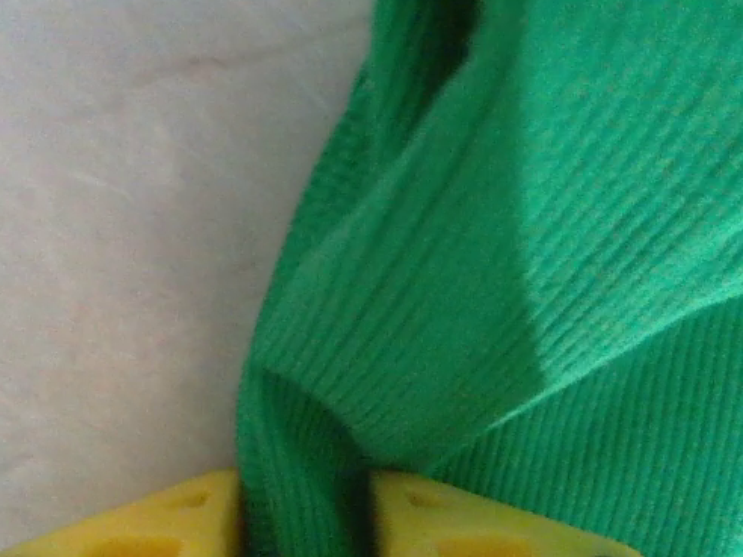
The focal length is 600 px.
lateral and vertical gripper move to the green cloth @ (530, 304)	0.029 metres right, 0.036 metres up
